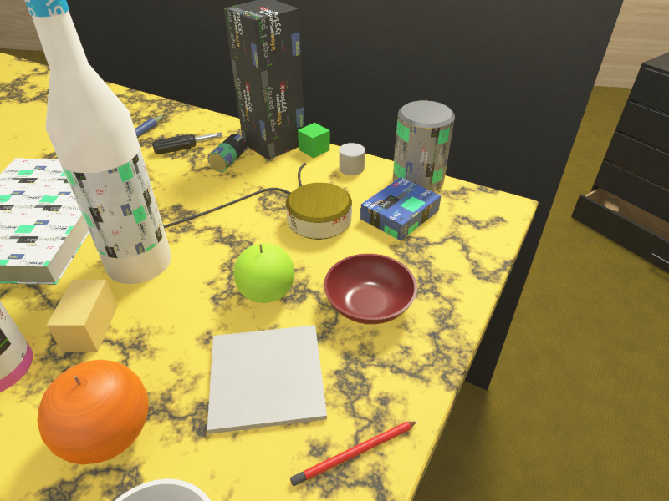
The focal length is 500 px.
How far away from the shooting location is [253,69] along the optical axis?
0.692 m

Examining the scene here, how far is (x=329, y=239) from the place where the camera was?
0.636 metres

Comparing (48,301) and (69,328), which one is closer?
(69,328)

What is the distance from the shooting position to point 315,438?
435 mm

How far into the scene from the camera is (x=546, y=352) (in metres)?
1.642

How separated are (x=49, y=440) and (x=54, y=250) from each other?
268mm

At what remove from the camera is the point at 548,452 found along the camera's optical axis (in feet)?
4.553

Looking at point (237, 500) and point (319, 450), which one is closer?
point (237, 500)

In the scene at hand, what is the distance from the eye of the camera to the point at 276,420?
44.1 cm

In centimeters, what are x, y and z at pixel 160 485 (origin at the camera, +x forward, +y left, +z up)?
(31.4, 10.8, -14.7)

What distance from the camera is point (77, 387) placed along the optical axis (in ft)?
1.271

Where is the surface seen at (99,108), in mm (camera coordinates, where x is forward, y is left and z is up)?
(457, 213, 130)

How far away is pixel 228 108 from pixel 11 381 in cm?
103.7

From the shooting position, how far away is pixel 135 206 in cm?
52.1

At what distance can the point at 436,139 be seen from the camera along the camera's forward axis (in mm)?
646

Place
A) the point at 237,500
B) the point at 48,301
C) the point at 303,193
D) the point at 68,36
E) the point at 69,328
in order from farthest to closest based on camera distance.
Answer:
the point at 303,193 → the point at 48,301 → the point at 69,328 → the point at 68,36 → the point at 237,500

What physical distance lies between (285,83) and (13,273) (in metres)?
0.426

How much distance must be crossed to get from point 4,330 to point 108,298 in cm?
9.8

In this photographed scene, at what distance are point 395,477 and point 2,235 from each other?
1.722ft

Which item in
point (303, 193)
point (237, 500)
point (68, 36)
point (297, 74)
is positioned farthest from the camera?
point (297, 74)

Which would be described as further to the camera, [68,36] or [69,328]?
[69,328]

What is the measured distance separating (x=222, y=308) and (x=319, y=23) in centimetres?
78.2

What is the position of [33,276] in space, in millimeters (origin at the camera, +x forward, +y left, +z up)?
(573, 343, -30)
